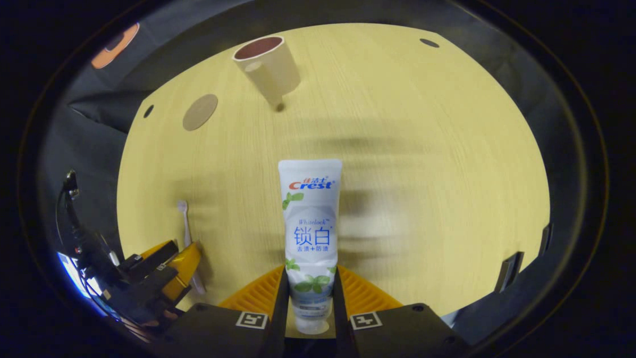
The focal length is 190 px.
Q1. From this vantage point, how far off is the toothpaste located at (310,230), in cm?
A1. 11.1

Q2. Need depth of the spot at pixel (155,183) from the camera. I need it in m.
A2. 0.287

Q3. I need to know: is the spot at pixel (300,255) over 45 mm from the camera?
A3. yes

